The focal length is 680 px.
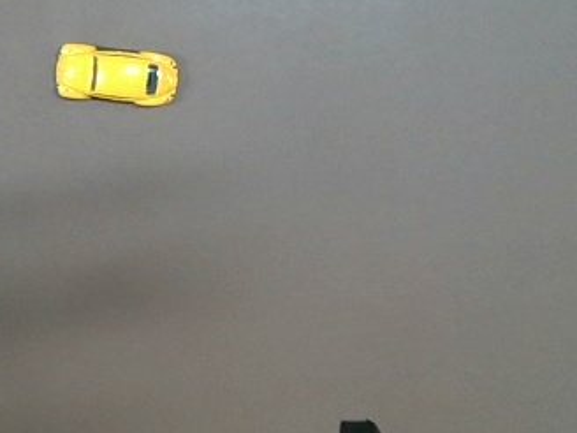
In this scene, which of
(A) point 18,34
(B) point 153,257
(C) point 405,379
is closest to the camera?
(A) point 18,34

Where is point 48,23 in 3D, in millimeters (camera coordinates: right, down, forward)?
(-211, -170, 571)

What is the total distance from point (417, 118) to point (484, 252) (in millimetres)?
140

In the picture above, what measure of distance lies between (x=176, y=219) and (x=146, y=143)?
0.075 meters

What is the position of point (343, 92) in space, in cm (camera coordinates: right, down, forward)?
(4.7, -11.0, 61.2)

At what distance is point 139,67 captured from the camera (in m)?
0.564

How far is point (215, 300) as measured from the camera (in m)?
0.640

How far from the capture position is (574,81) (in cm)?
63.1

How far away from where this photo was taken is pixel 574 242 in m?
0.664

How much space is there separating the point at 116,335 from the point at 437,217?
31.7cm

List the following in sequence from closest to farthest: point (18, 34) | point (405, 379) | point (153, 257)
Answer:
point (18, 34) < point (153, 257) < point (405, 379)

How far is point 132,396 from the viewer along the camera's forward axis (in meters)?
0.652

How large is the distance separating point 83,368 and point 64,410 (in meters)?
0.049

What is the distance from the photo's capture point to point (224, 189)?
619 millimetres

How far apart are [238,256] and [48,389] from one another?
0.747ft

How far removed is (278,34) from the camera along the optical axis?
59.5 cm

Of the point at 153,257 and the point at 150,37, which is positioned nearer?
the point at 150,37

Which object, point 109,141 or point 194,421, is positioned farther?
point 194,421

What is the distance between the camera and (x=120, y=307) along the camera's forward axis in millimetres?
632

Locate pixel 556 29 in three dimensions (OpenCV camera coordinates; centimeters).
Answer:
(22.9, -16.3, 62.0)

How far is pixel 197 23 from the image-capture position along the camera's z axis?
0.586 meters

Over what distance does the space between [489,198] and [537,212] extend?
0.046 m

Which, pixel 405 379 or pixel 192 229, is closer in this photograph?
pixel 192 229
